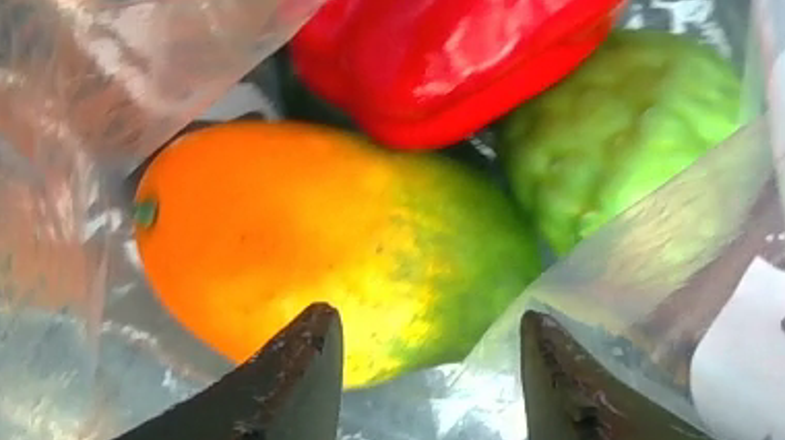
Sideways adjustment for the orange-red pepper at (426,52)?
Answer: 3 millimeters left
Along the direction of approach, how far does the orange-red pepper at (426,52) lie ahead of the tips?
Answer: About 65 millimeters
